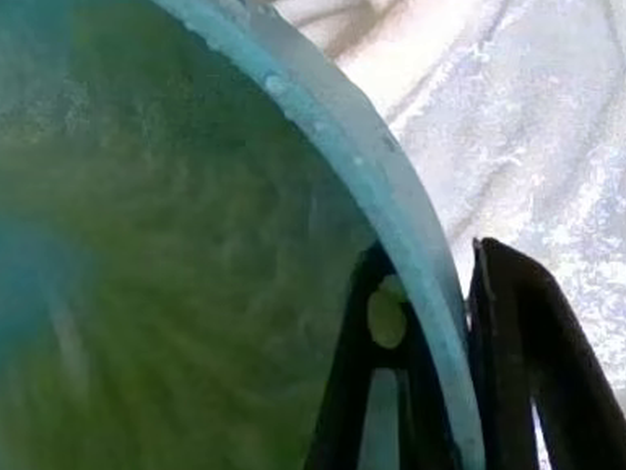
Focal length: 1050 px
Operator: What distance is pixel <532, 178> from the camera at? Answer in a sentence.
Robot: In camera coordinates, pixel <532, 178> has a depth of 37cm.
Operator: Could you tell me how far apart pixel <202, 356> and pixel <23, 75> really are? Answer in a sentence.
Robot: As the crow flies, pixel <202, 356> to pixel <23, 75> is 5cm.
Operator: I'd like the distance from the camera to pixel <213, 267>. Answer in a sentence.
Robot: The depth of pixel <213, 267> is 15cm.
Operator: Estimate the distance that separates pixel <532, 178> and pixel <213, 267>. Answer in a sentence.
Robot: The 3D distance between pixel <532, 178> and pixel <213, 267> comes to 24cm.
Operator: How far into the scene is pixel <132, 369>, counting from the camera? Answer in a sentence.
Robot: The distance from the camera to pixel <132, 369> is 16cm.
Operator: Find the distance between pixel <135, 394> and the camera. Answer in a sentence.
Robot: Pixel <135, 394> lies at roughly 16cm from the camera.
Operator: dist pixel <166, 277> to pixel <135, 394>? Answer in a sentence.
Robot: The direct distance between pixel <166, 277> and pixel <135, 394> works out to 2cm.
